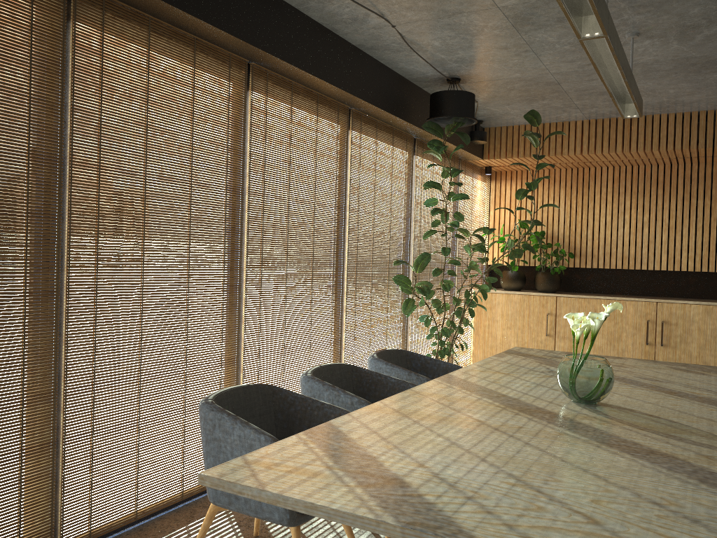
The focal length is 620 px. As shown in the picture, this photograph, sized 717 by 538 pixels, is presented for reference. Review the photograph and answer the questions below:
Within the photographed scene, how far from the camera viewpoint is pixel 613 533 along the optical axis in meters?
1.70

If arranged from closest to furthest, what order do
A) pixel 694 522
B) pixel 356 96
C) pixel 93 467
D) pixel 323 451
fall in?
pixel 694 522, pixel 323 451, pixel 93 467, pixel 356 96

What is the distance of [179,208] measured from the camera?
13.0 feet

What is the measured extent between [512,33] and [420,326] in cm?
357

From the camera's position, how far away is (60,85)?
322 cm

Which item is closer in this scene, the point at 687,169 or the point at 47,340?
the point at 47,340

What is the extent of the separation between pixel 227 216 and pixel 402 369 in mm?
1661

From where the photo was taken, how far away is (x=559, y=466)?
2254 mm

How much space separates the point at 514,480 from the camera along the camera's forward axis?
2093 mm

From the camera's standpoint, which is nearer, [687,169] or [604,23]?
[604,23]

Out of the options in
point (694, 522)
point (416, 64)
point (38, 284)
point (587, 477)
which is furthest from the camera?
point (416, 64)

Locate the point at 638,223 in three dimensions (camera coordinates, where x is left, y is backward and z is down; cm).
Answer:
(-384, -852, -63)

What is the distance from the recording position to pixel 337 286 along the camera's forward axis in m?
5.85

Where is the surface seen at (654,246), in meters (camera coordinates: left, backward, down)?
(-4.03, -8.46, -0.31)

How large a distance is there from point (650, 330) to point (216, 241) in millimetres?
6001

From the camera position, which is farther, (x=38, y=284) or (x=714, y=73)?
(x=714, y=73)

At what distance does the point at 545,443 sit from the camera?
8.36ft

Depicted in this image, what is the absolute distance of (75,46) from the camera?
328 centimetres

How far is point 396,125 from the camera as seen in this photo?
256 inches

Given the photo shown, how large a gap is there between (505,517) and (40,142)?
278cm

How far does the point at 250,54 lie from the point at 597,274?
21.1 feet

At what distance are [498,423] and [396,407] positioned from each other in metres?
0.51

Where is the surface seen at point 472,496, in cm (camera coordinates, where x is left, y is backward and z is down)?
(-36, -194, 71)
